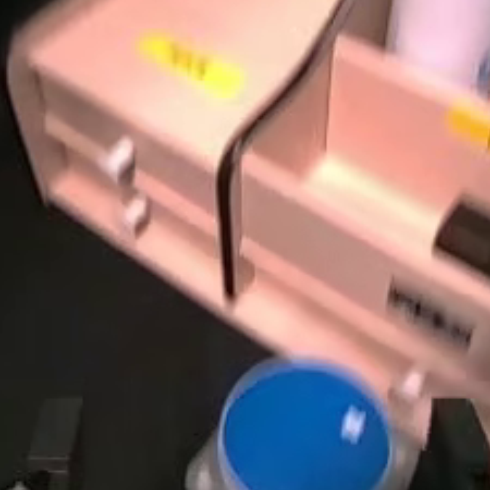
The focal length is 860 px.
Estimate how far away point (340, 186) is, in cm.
34.5
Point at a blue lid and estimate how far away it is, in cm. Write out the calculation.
Position in the image: (305, 438)
Edge pixels: (221, 439), (388, 439)
Span in the image = 388 - 221 = 167 px
Physical span ≈ 5.1 cm
Depth = focal length * physical span / span in the image = 860 * 5.1 / 167 = 26.3 cm
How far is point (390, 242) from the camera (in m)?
0.271
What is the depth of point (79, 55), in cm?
34.8
